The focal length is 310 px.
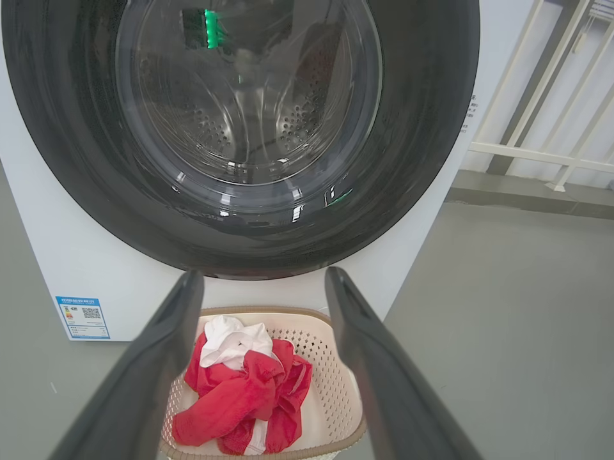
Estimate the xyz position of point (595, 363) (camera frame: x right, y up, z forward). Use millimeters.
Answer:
(770, -358, 851)

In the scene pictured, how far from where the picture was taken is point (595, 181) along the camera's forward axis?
1.632 m

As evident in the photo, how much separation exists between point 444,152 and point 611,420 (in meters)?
0.799

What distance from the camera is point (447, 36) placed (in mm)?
345

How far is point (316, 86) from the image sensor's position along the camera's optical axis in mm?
401

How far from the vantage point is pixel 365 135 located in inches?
16.54

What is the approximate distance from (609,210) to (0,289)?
7.645 ft

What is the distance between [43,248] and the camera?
404 mm

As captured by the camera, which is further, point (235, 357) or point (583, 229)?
point (583, 229)

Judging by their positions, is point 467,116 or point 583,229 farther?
point 583,229

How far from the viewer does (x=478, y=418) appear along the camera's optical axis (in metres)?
0.618

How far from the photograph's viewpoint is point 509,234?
1323 millimetres

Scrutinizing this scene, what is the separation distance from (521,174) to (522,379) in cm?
116.0

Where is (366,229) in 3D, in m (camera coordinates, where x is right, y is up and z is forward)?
(0.085, 0.000, 0.460)

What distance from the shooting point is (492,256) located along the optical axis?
116.1cm

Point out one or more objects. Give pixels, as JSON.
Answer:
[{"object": "perforated drum", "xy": [248, 127]}]

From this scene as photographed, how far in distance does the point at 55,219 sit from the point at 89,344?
0.828 feet

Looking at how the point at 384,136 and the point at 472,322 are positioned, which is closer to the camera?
the point at 384,136
